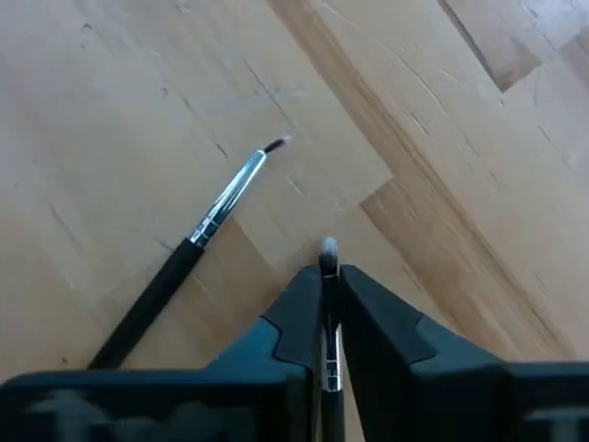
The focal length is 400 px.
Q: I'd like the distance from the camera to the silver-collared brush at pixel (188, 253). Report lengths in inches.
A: Maybe 4.0 inches.
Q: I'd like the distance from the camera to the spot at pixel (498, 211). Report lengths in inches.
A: Maybe 4.6 inches.
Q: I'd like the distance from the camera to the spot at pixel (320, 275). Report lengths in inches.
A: Maybe 3.9 inches.
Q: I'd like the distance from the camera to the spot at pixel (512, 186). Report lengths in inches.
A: Maybe 4.6 inches.
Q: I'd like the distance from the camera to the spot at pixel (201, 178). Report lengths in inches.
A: Maybe 4.1 inches.
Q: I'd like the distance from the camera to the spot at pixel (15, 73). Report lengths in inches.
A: Maybe 3.9 inches.
